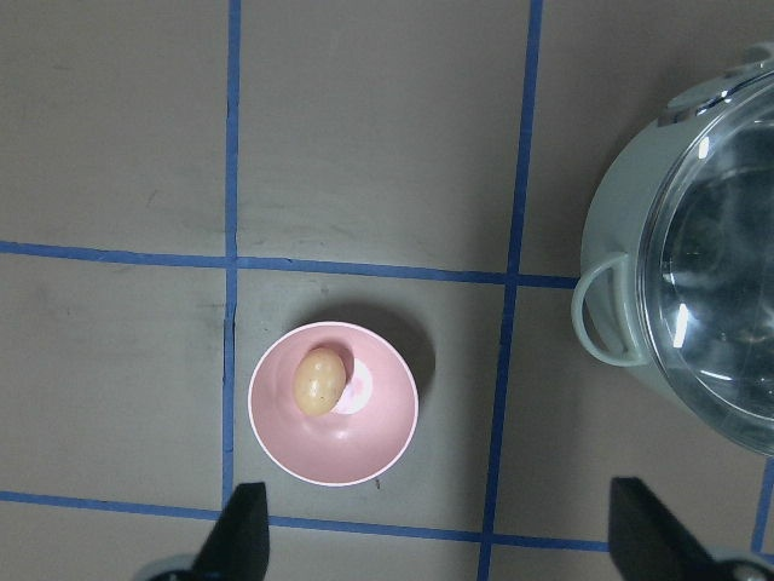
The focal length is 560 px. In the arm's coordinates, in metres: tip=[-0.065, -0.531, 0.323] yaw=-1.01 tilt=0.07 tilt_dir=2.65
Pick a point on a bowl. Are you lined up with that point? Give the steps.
Bowl: at (362, 447)
Spot straight below the gripper: (426, 307)
Error right in the image ≈ -0.055 m
Error up in the image ≈ -0.116 m
Image right, in the arm's axes = (cos(yaw), sin(yaw)) = (cos(-1.01), sin(-1.01)) = (0.532, -0.847)
Image up, in the arm's axes = (-sin(yaw), cos(yaw)) = (0.847, 0.532)
Move = error right × image right + error up × image up = -0.055 × (0.532, -0.847) + (-0.116) × (0.847, 0.532) = (-0.128, -0.015) m
New position = tip + move = (-0.065, -0.531) + (-0.128, -0.015) = (-0.193, -0.546) m
Length of the move = √((-0.128)² + (-0.015)²) = 0.129 m
Lined up (within 0.02 m)? 0.129 ≥ 0.02, so no
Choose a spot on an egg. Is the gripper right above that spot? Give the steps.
Egg: at (318, 380)
Spot straight below the gripper: (426, 307)
Error right in the image ≈ -0.088 m
Error up in the image ≈ -0.054 m
Image right, in the arm's axes = (cos(yaw), sin(yaw)) = (cos(-1.01), sin(-1.01)) = (0.532, -0.847)
Image up, in the arm's axes = (-sin(yaw), cos(yaw)) = (0.847, 0.532)
Move = error right × image right + error up × image up = -0.088 × (0.532, -0.847) + (-0.054) × (0.847, 0.532) = (-0.093, 0.046) m
New position = tip + move = (-0.065, -0.531) + (-0.093, 0.046) = (-0.158, -0.485) m
Length of the move = √((-0.093)² + 0.046²) = 0.104 m
Lined up (within 0.02 m)? 0.104 ≥ 0.02, so no
